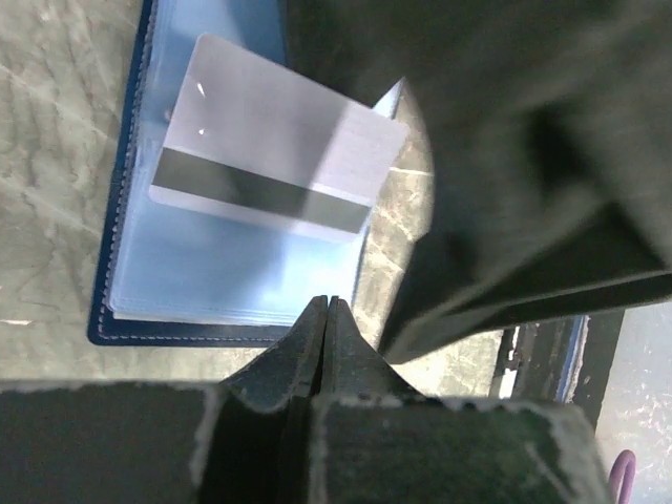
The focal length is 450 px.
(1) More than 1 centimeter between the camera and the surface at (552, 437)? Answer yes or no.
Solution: Yes
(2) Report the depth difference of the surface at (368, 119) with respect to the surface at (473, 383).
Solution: -9.1 centimeters
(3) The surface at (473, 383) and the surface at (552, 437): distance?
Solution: 24.9 centimeters
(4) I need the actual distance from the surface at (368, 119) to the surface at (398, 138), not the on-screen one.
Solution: 1.7 centimeters
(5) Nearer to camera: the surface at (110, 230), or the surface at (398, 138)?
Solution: The surface at (110, 230)
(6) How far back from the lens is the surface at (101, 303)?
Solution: 15.7 centimeters
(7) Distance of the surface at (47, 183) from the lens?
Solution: 14.5 centimeters
